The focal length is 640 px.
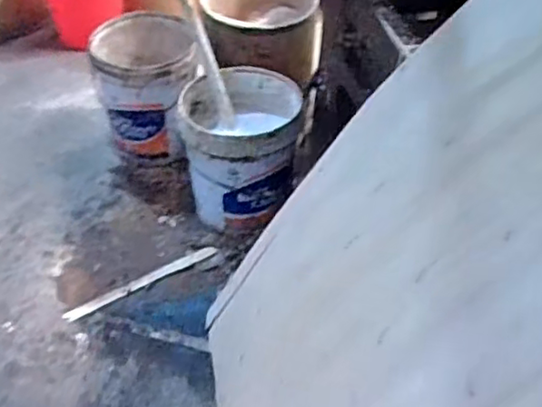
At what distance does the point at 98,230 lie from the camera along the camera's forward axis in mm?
1645

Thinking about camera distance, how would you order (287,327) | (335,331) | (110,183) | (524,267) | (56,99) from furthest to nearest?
(56,99) > (110,183) > (287,327) > (335,331) > (524,267)

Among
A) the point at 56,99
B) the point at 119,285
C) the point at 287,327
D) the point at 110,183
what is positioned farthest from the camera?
the point at 56,99

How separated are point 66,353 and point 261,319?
0.469 metres

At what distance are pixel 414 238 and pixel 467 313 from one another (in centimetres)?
14.5

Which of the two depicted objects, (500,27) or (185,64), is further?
(185,64)

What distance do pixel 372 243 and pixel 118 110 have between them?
914mm

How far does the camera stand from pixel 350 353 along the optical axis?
1.008m

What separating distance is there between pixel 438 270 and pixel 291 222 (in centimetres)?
38.2

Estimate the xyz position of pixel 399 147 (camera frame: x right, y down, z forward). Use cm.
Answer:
(20.4, -8.9, 103.1)

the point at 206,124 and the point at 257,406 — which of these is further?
the point at 206,124

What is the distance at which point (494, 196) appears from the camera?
875 millimetres

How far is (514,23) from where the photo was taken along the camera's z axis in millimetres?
923

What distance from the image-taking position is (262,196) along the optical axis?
151.9 centimetres

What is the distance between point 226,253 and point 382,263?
0.635 meters

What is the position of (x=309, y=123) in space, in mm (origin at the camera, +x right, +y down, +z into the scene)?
(92, -195, 1559)

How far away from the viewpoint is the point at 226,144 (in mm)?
1449

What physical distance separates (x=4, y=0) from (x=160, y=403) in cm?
143.1

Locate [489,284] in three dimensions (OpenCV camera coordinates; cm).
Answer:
(28.3, 10.5, 84.5)

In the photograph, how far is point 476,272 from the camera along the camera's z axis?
86.4 centimetres

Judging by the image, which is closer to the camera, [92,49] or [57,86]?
[92,49]

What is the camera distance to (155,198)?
1711 mm

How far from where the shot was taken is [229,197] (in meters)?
1.501
